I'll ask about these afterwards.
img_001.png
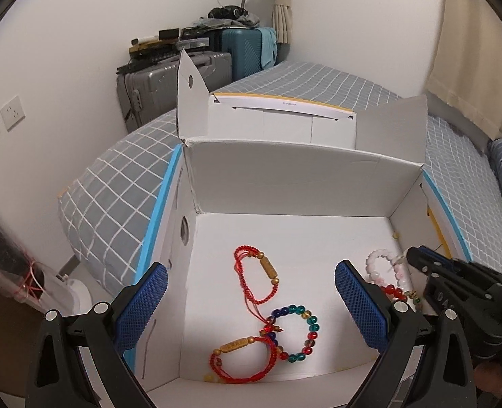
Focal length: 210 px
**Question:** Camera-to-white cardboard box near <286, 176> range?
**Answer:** 245 millimeters

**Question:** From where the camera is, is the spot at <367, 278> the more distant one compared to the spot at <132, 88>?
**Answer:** nope

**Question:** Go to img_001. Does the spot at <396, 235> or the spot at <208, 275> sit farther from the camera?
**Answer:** the spot at <396, 235>

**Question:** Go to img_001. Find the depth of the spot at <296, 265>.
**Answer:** 250 millimeters

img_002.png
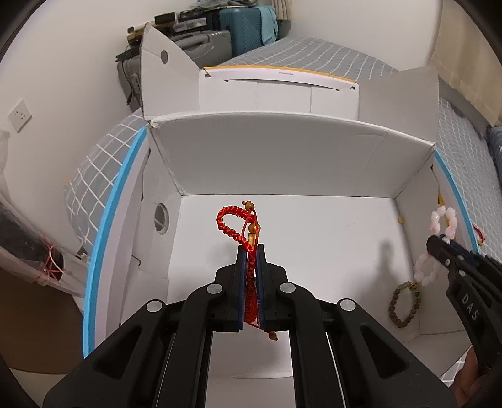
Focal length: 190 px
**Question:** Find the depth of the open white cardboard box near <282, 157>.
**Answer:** 192 millimeters

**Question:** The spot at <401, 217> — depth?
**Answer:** 226 millimeters

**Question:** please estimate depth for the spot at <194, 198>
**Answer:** 247 millimeters

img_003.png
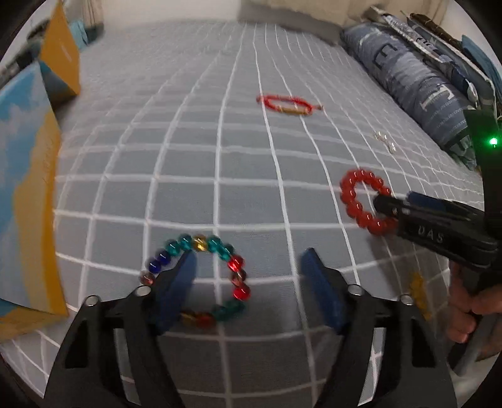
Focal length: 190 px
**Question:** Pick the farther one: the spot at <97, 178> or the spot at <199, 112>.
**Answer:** the spot at <199, 112>

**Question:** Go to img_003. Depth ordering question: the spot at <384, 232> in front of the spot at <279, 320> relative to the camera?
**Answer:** nope

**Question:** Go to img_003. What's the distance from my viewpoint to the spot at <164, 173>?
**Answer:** 141 millimeters

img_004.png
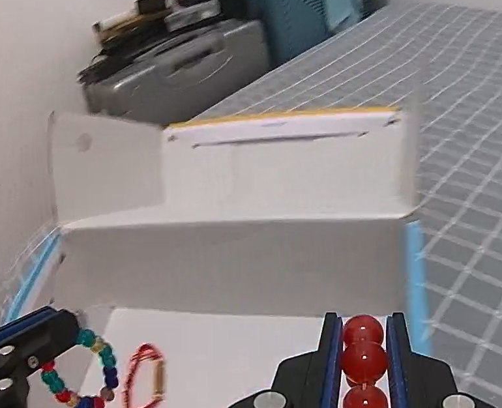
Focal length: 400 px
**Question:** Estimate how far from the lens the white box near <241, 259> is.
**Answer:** 337 millimeters

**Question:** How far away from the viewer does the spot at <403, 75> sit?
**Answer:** 792 millimeters

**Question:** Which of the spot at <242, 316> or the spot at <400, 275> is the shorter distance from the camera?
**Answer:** the spot at <400, 275>

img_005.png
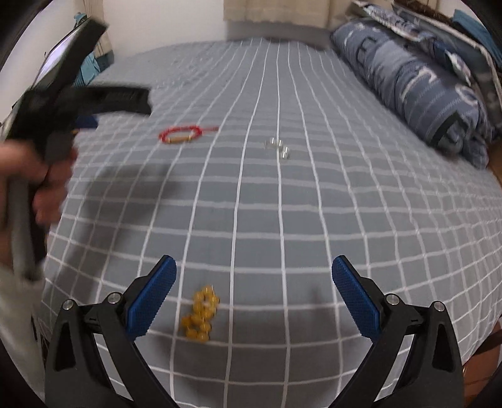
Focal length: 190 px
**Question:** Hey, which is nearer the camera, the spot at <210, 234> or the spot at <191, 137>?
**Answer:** the spot at <210, 234>

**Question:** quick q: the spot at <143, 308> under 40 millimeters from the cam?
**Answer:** nope

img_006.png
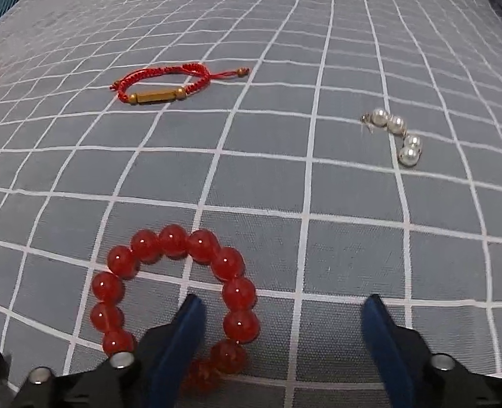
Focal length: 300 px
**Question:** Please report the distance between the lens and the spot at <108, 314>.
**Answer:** 114 millimeters

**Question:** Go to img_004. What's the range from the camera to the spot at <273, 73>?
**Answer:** 944 millimeters

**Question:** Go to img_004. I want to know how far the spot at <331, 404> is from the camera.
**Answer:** 79 millimeters

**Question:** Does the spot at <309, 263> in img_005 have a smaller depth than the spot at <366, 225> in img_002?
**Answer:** yep

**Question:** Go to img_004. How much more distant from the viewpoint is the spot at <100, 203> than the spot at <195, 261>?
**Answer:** 88 millimeters

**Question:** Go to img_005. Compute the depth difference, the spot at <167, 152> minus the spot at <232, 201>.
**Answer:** 50 millimeters

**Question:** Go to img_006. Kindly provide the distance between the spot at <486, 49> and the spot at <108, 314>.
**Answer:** 498 millimeters

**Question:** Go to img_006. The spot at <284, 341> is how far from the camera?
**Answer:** 110 millimeters

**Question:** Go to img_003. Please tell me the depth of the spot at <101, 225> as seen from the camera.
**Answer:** 111 millimeters

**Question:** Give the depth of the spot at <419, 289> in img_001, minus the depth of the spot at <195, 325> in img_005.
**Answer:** 74 millimeters

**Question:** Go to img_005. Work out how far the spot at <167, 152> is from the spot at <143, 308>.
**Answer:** 259 millimeters

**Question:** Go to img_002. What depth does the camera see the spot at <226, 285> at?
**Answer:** 78 millimeters

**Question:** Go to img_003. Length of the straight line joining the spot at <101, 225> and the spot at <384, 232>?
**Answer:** 236 millimeters

